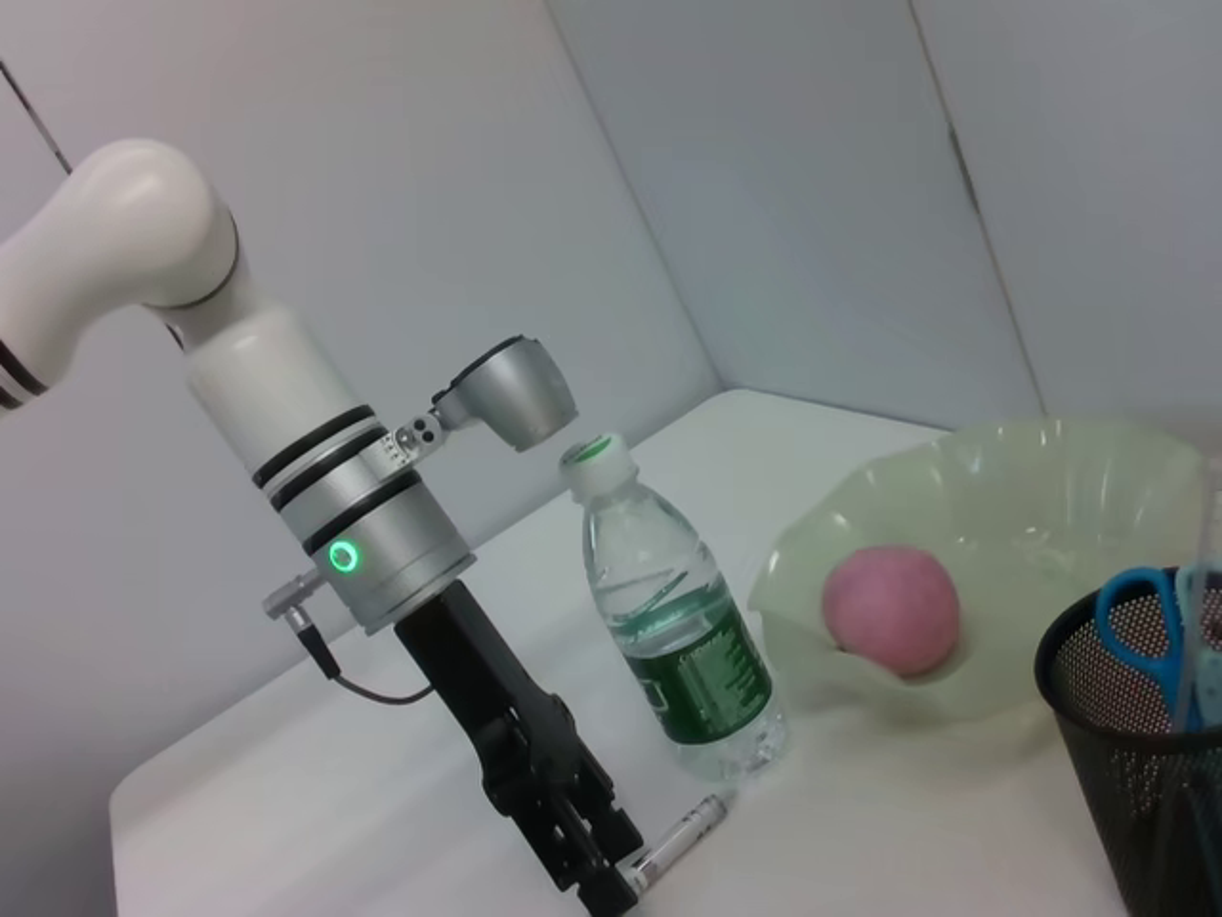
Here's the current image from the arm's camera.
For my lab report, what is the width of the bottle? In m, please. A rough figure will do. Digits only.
0.06
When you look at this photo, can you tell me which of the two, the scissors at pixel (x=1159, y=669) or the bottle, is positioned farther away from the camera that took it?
bottle
